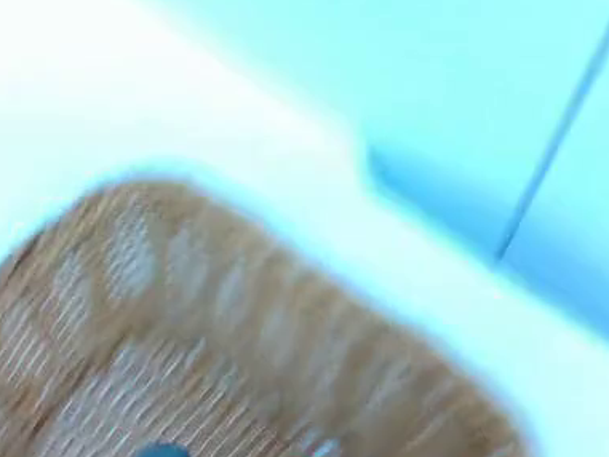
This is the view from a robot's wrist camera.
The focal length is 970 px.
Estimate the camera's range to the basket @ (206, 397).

Roughly 59.3 centimetres

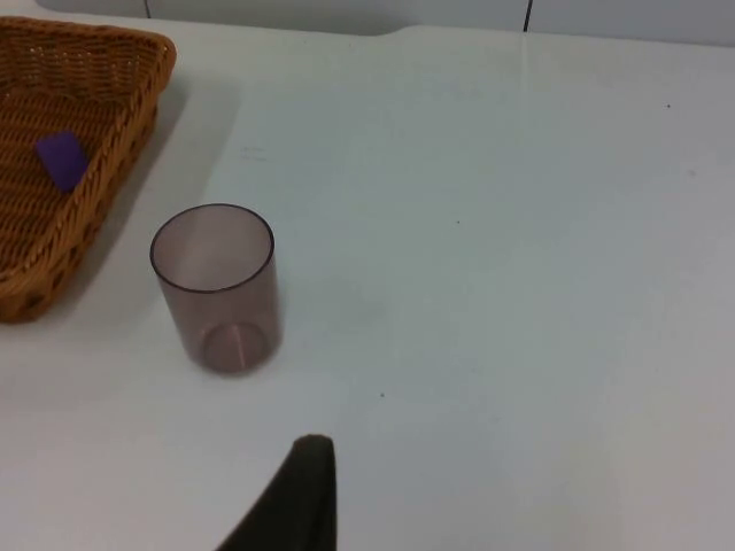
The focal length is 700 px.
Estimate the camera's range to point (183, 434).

Roughly 42.4 centimetres

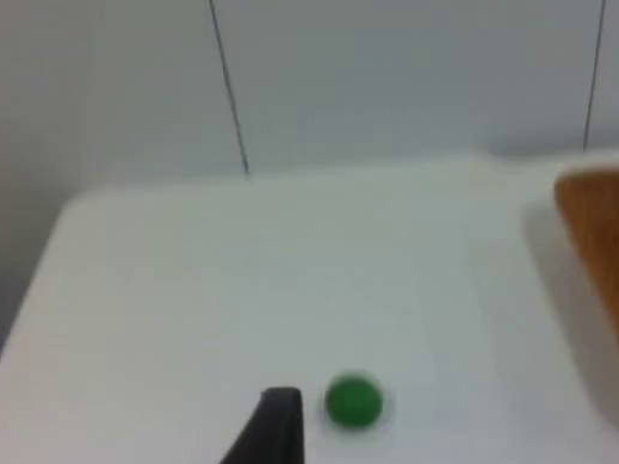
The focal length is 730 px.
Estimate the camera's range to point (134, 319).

Roughly 69.1 centimetres

